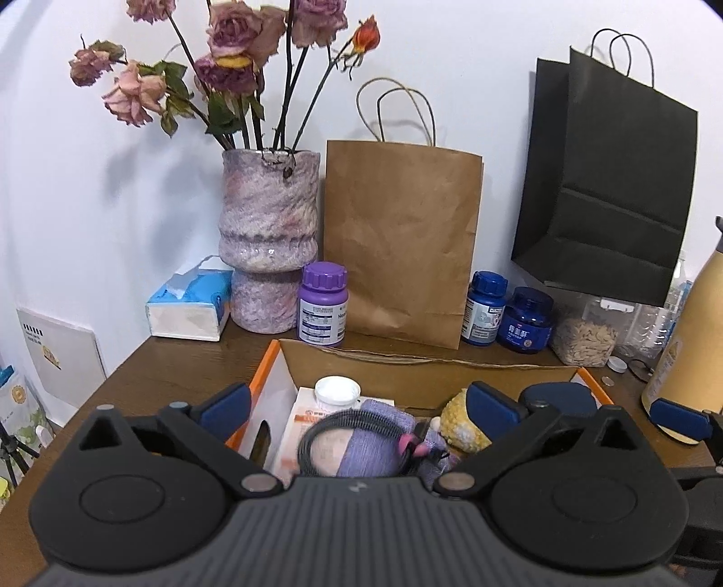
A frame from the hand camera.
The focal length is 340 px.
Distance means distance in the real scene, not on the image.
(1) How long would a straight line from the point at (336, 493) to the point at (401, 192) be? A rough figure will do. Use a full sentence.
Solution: The distance separating the point at (336, 493) and the point at (401, 192) is roughly 15 inches.
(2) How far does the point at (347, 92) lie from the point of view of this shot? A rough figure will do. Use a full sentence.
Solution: The point at (347, 92) has a depth from the camera of 16 inches.
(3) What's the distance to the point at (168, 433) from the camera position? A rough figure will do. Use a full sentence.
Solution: In this image, the depth of the point at (168, 433) is roughly 3 inches.
